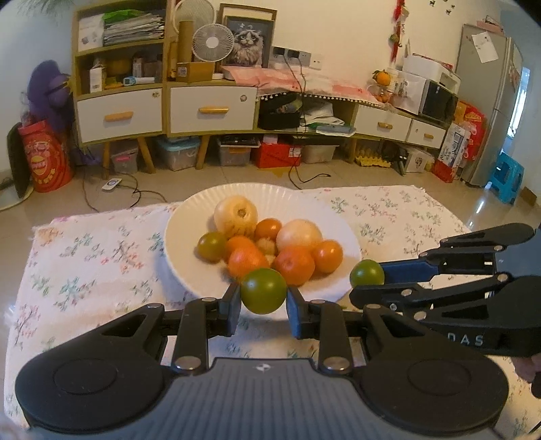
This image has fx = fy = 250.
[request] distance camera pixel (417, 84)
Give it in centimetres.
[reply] 114.9 centimetres.
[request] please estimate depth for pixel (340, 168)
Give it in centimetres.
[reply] 132.1 centimetres.
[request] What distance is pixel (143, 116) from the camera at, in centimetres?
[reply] 83.9 centimetres.
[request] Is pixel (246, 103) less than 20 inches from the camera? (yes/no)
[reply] No.
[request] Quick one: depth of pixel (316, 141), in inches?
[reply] 47.3 inches.
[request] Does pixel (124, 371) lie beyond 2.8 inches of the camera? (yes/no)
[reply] No.
